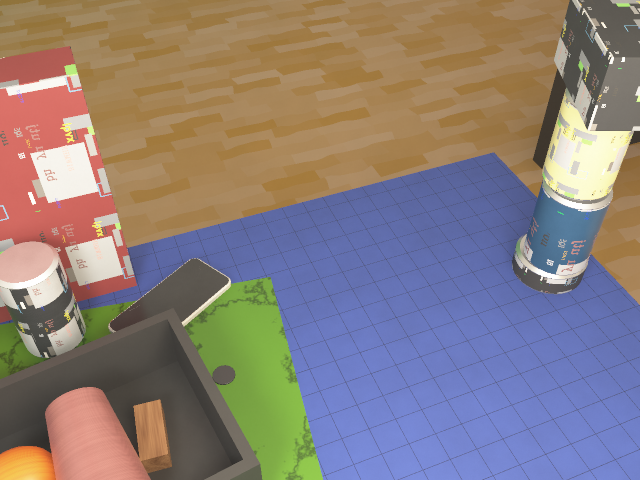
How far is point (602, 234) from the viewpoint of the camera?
2.04 meters

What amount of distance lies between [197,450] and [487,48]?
2.53 meters

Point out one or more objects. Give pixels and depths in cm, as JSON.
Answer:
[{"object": "block", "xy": [152, 436], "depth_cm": 65.4}, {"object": "can", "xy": [40, 299], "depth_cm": 68.7}]

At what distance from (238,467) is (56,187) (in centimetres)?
33.8

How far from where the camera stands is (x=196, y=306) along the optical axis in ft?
2.61

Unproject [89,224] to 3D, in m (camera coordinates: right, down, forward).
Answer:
(-0.250, -0.017, 0.743)

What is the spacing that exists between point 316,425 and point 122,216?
1.55 m

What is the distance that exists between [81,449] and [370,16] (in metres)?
2.77

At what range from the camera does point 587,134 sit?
2.178 feet

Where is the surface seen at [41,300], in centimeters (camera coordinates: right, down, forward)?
(-28.0, 6.1, 68.9)

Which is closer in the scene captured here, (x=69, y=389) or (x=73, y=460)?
(x=73, y=460)

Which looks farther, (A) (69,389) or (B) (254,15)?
(B) (254,15)

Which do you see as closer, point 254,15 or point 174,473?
point 174,473

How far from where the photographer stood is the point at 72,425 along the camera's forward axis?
59.4 cm

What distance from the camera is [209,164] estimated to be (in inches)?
90.09

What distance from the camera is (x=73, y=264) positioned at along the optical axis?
0.77m

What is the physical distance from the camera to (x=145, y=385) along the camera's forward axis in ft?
2.38

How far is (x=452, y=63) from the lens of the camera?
275.7 centimetres
